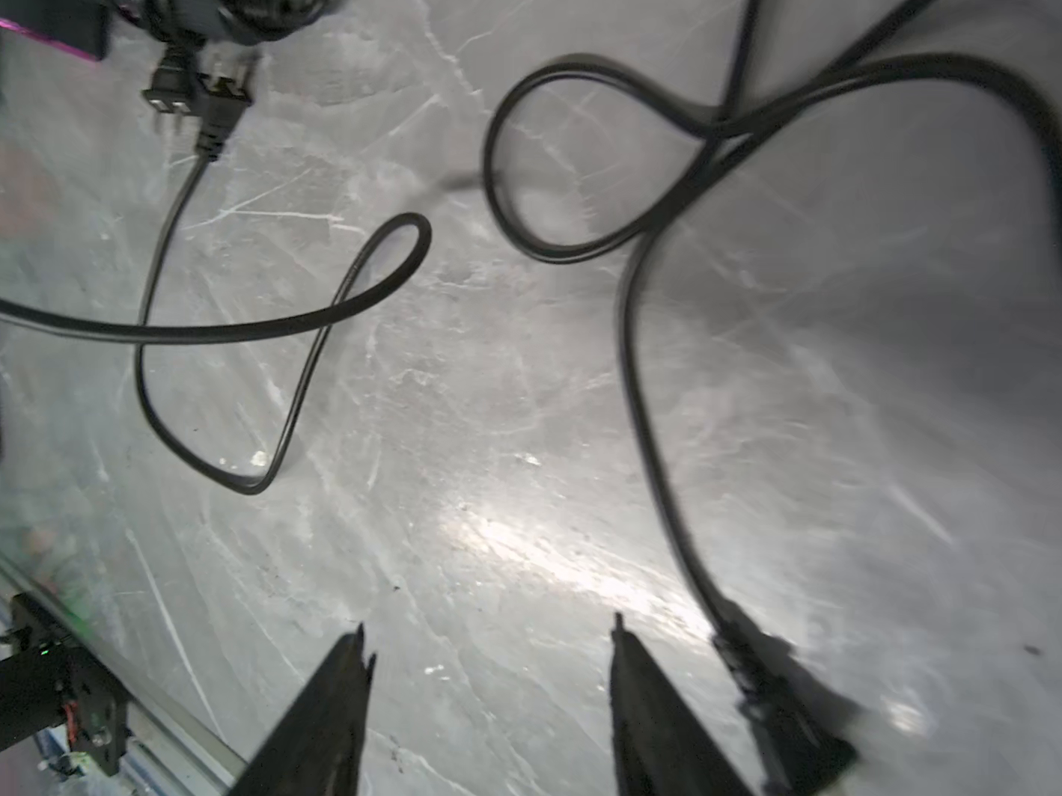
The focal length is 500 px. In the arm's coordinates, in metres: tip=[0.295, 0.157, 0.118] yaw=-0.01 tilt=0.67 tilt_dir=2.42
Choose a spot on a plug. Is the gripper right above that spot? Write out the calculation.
Plug: pixel (804, 755)
Spot straight below the gripper: (624, 508)
Offset right in the image ≈ 0.058 m
Offset up in the image ≈ -0.057 m
Image right, in the arm's axes = (cos(yaw), sin(yaw)) = (cos(-0.01), sin(-0.01)) = (1.000, -0.010)
Image up, in the arm's axes = (-sin(yaw), cos(yaw)) = (0.010, 1.000)
Move = offset right × image right + offset up × image up = 0.058 × (1.000, -0.010) + (-0.057) × (0.010, 1.000) = (0.057, -0.058) m
New position = tip + move = (0.295, 0.157) + (0.057, -0.058) = (0.352, 0.099) m
Length of the move = √(0.057² + (-0.058)²) = 0.081 m
Lined up (within 0.02 m)? 0.081 ≥ 0.02, so no
